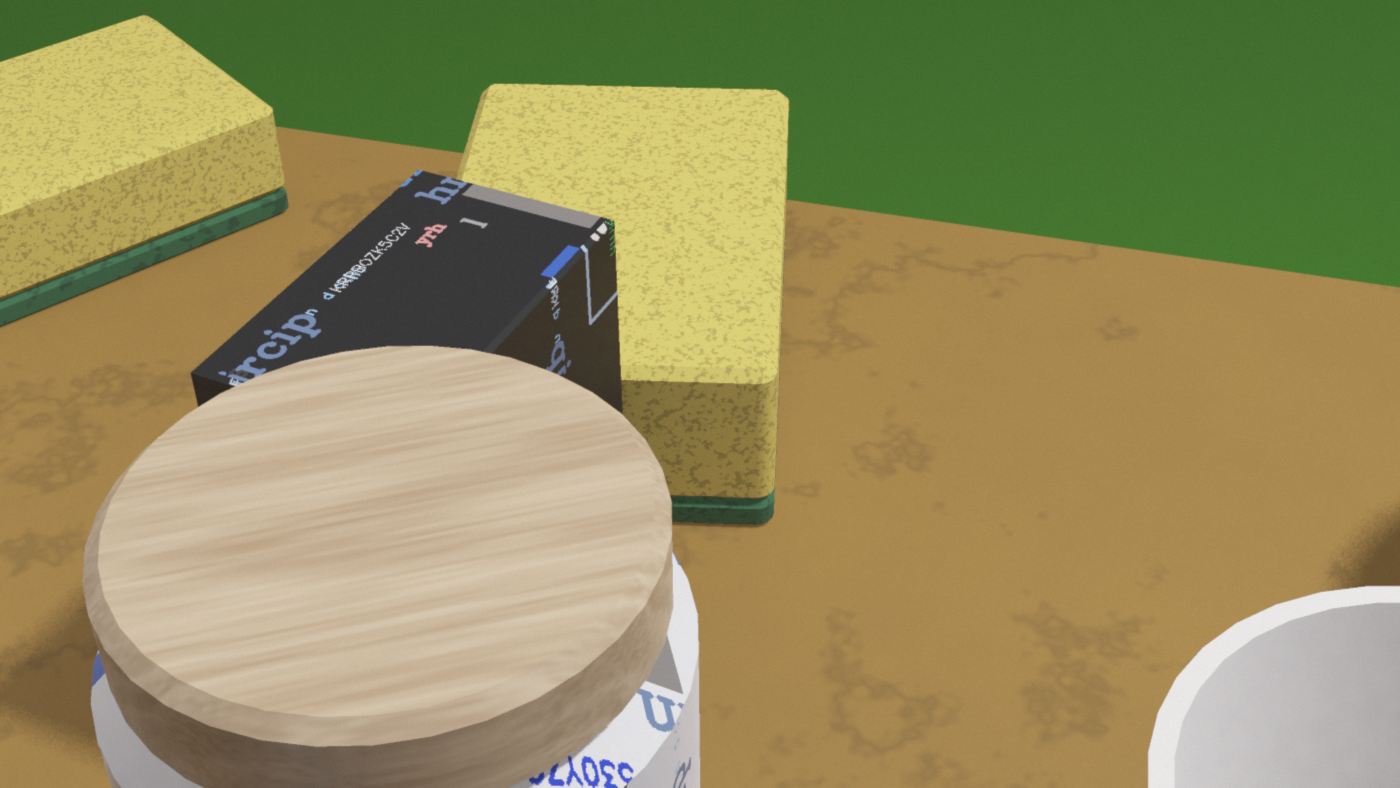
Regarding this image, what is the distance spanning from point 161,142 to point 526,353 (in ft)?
0.57

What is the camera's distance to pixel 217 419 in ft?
0.71

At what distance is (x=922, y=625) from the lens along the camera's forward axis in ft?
1.13

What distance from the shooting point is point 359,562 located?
7.76 inches

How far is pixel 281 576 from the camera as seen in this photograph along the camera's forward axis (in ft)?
0.64

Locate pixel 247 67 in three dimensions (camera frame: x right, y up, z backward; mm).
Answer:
(-517, 373, -2135)

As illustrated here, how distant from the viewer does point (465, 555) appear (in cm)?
19.8

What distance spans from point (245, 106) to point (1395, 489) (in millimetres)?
267

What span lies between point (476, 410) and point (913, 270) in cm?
23.1

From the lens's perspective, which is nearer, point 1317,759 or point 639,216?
point 1317,759

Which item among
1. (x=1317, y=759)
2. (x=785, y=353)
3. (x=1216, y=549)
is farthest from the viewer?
(x=785, y=353)

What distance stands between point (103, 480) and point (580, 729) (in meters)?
0.21

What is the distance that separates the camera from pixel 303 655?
0.612 ft

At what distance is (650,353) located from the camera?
34.6cm

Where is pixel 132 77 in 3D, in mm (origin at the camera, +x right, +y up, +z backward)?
(-136, 76, -448)

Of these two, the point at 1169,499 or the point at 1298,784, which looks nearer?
the point at 1298,784

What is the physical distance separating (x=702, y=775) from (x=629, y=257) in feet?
0.35

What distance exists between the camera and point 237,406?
218 millimetres

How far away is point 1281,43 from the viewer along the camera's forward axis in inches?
85.12

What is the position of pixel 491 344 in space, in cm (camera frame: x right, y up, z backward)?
(-3.1, 0.7, -27.6)

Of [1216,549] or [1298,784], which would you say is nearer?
[1298,784]

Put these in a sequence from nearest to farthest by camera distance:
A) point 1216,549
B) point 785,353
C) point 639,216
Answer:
point 1216,549 → point 639,216 → point 785,353

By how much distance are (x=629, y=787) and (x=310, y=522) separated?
0.147 feet
